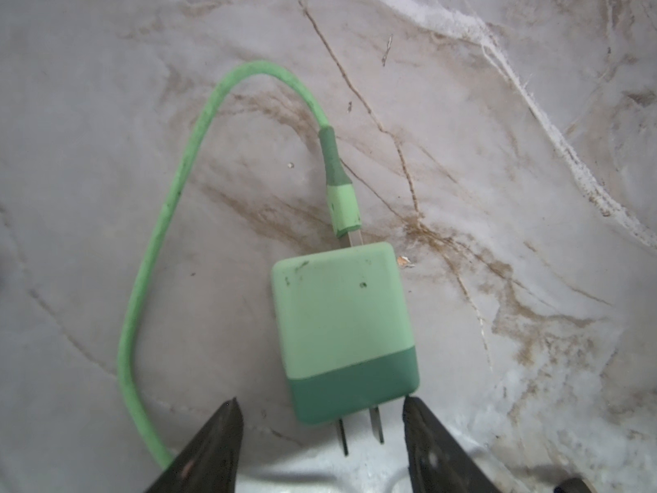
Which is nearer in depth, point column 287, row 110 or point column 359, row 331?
point column 359, row 331
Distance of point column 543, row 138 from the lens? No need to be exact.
roughly 14 cm
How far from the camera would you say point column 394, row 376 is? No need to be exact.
roughly 8 cm
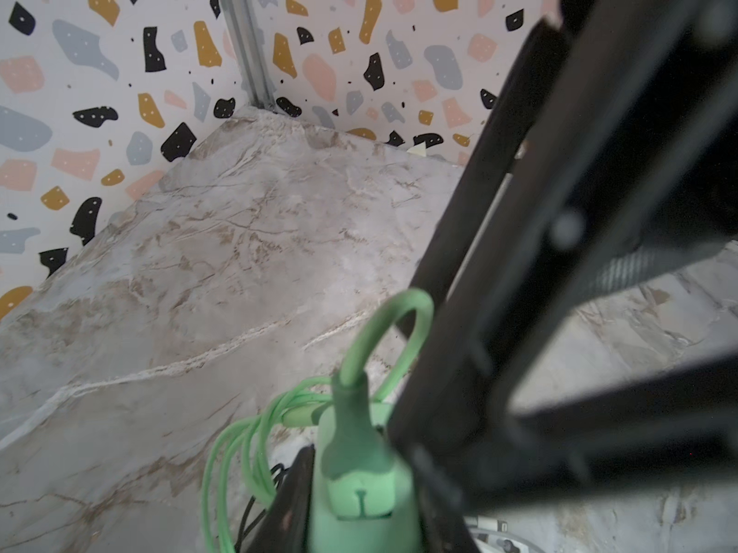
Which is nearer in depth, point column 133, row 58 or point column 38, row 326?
point column 38, row 326
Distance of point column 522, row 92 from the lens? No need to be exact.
roughly 8 cm
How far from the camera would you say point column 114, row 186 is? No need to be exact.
roughly 38 cm
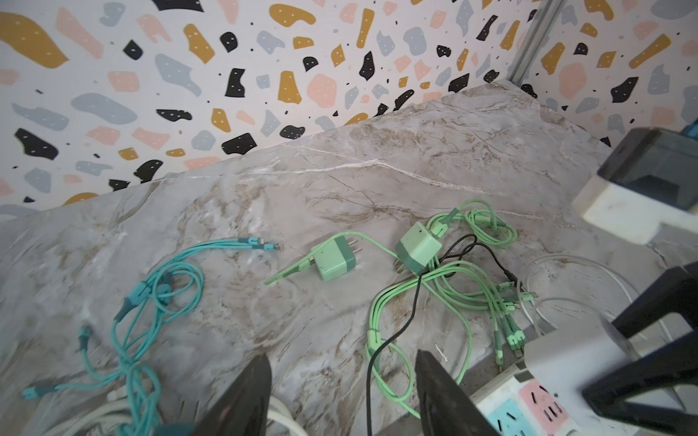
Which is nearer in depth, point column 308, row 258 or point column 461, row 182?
point column 308, row 258
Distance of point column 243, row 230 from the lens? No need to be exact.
roughly 35 cm
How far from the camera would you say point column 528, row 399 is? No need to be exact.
roughly 21 cm
